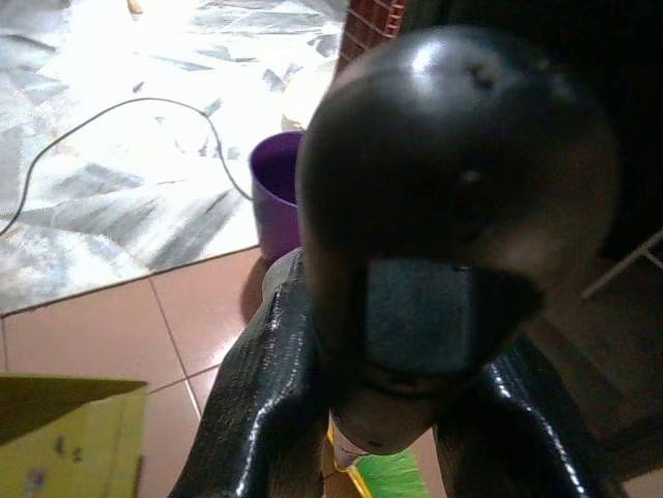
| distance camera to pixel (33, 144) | 1.209 metres. |
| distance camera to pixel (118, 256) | 1.000 metres. |
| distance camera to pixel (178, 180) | 1.219 metres. |
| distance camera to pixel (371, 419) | 0.068 metres. |
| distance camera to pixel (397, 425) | 0.069 metres. |
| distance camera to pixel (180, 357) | 0.870 metres. |
